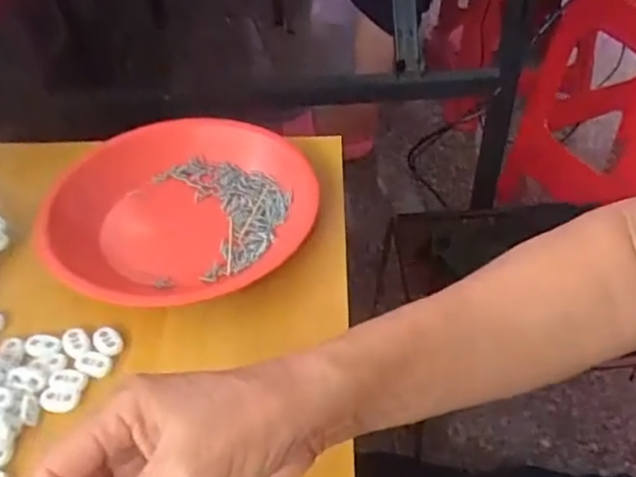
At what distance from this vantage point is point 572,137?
1346 mm

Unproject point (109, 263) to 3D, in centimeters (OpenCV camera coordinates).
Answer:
(-14.6, 1.8, 45.4)

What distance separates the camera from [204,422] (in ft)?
0.864

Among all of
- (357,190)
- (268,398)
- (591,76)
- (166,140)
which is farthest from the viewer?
(357,190)

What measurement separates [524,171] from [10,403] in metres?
1.090

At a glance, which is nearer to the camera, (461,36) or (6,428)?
(6,428)

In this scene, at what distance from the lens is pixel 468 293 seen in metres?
0.334

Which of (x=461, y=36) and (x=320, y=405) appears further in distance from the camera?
(x=461, y=36)

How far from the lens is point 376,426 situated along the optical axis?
31.7 centimetres

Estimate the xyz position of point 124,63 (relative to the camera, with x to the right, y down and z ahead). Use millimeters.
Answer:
(-516, -469, 1726)

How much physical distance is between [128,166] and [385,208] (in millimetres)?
944

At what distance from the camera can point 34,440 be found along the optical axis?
0.362 meters

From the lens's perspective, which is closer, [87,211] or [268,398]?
[268,398]

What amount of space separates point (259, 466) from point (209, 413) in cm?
3.1

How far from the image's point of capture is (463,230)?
71.3cm

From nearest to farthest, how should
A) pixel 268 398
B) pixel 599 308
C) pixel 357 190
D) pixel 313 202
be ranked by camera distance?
pixel 268 398, pixel 599 308, pixel 313 202, pixel 357 190

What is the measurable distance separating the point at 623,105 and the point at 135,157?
3.459 ft

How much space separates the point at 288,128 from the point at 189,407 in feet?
3.778

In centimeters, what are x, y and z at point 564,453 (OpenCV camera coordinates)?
(35.8, 31.1, 90.1)

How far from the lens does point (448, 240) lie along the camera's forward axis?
706mm

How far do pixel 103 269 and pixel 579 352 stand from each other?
310 mm

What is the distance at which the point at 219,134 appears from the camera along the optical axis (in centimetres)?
52.6

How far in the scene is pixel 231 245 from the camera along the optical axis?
1.510 ft
